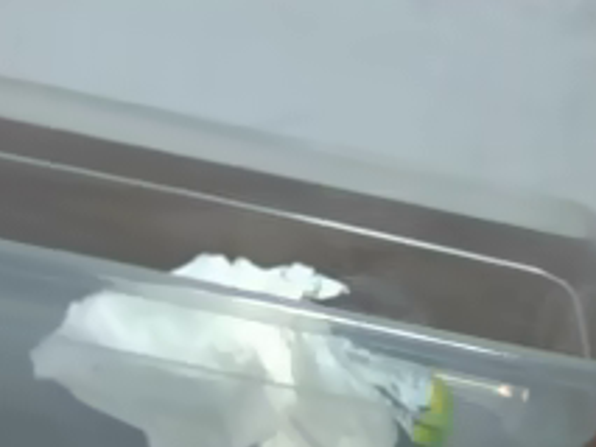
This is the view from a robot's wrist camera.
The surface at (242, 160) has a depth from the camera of 0.399 metres.
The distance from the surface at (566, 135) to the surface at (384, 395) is 0.350 metres.
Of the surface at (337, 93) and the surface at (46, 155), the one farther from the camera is the surface at (337, 93).
